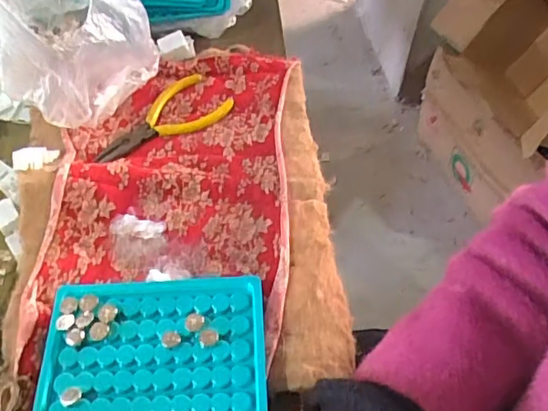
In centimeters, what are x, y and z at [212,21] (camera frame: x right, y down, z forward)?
(-5.9, -17.6, 51.5)

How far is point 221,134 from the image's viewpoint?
1.484 feet

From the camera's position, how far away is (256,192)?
41.8 cm

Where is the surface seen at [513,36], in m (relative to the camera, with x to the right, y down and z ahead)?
(0.495, -0.348, 1.117)

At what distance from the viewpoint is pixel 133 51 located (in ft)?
1.364

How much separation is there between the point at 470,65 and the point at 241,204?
0.857 metres

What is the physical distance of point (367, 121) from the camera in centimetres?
146.2

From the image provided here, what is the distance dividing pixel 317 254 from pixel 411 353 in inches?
4.00

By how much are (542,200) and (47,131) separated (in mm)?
376

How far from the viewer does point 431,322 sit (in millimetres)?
325

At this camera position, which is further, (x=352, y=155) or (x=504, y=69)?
(x=352, y=155)

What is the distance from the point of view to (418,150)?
1.371 metres

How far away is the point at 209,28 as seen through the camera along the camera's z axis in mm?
521

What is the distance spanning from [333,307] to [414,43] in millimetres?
1047

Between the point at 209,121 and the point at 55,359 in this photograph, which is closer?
the point at 55,359

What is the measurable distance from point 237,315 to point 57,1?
1.106 ft

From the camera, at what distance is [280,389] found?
1.084ft

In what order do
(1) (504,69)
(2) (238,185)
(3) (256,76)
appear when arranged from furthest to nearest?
(1) (504,69) → (3) (256,76) → (2) (238,185)

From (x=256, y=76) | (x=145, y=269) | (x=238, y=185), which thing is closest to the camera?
(x=145, y=269)

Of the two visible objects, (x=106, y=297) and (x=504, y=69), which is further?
(x=504, y=69)

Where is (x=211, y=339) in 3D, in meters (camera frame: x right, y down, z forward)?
(-0.038, 0.081, 0.326)

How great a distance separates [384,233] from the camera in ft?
4.002

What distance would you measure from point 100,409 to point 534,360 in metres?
0.250
